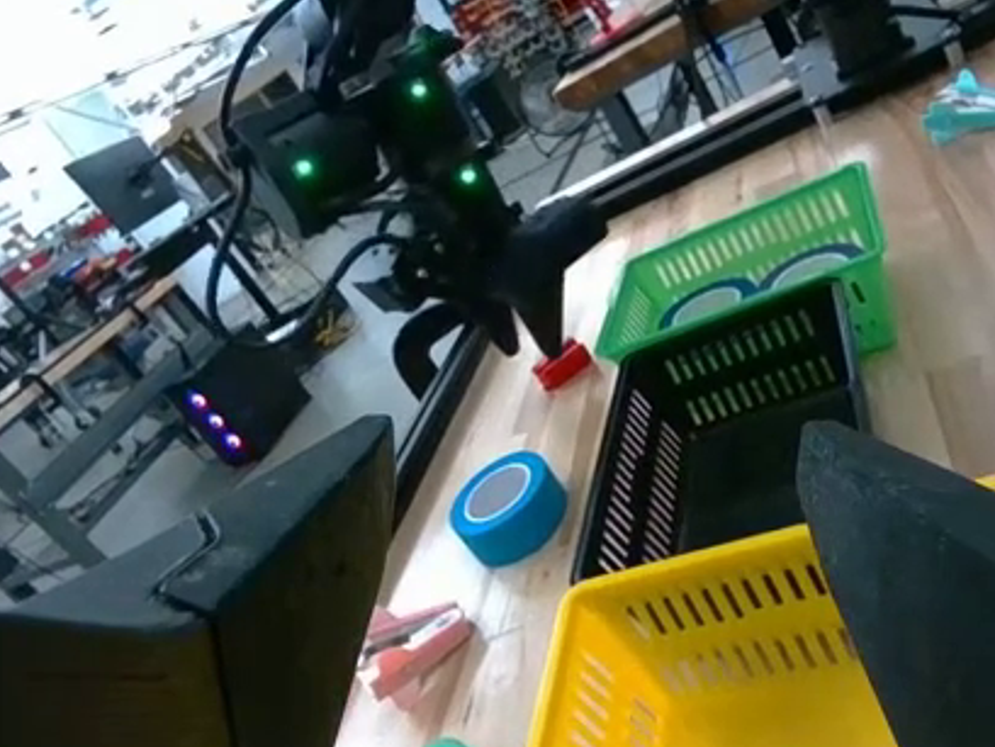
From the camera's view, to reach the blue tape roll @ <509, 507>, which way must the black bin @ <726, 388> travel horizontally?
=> left
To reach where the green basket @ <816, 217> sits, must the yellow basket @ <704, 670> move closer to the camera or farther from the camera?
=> farther
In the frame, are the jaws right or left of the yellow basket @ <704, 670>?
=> left
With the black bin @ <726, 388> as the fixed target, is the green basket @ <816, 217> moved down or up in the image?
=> down
